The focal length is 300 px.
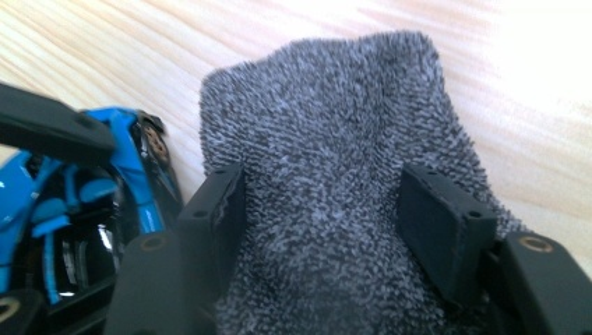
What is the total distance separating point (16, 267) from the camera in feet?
0.330

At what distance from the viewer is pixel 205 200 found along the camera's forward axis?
7.0 centimetres

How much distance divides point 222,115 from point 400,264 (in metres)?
0.070

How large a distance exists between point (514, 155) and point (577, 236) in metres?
0.037

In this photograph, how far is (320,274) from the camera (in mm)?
80

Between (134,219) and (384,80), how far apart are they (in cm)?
9.9

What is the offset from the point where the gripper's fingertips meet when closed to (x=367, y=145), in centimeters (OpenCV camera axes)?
(1.3, -1.3, -2.0)

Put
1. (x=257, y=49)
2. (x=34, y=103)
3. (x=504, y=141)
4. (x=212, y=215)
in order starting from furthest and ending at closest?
(x=257, y=49) > (x=504, y=141) > (x=34, y=103) > (x=212, y=215)

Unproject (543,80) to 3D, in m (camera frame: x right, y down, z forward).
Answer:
(0.115, -0.040, 0.139)

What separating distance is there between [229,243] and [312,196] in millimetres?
27

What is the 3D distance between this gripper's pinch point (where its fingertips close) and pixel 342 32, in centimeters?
9.5

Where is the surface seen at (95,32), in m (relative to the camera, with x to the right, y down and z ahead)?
(-0.122, -0.082, 0.183)

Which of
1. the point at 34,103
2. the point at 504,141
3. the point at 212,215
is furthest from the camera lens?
the point at 504,141

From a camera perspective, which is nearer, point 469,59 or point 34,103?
point 34,103

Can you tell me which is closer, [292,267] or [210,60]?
[292,267]

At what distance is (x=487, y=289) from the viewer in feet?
0.205

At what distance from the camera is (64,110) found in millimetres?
98

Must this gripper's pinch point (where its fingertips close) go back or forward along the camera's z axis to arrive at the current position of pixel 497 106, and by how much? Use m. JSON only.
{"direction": "forward", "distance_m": 0.025}

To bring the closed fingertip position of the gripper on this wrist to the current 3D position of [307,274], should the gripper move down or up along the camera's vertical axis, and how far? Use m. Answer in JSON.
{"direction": "down", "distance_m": 0.022}

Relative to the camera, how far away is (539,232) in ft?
0.380

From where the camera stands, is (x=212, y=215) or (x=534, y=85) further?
(x=534, y=85)

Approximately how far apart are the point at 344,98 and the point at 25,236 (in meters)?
0.119

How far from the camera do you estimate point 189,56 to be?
0.168 m

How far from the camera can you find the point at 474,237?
63 millimetres

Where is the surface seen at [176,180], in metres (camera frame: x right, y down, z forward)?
(-0.054, 0.006, 0.137)

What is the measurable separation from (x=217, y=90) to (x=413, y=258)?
0.268ft

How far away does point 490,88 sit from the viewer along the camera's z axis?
0.141m
